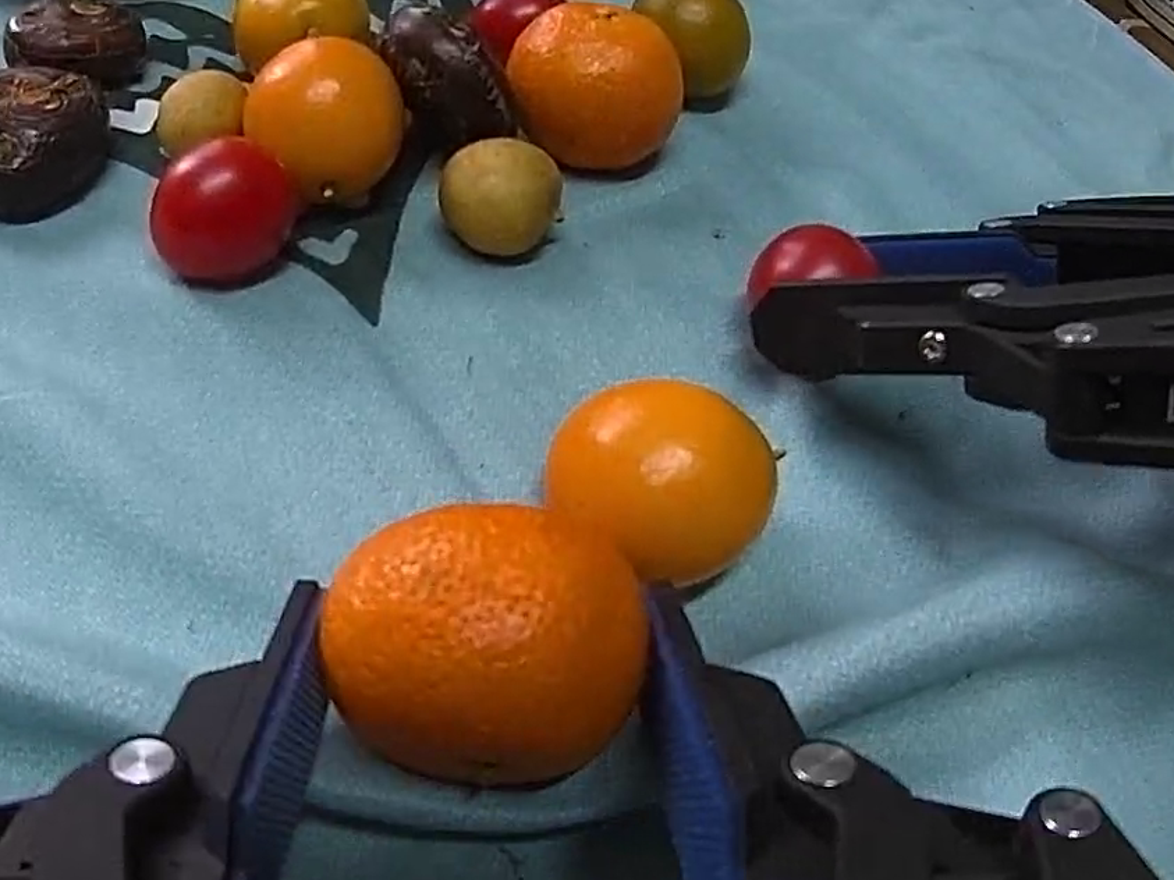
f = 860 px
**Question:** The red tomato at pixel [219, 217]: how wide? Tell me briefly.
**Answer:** Width-wise, the red tomato at pixel [219, 217] comes in at 0.03m.

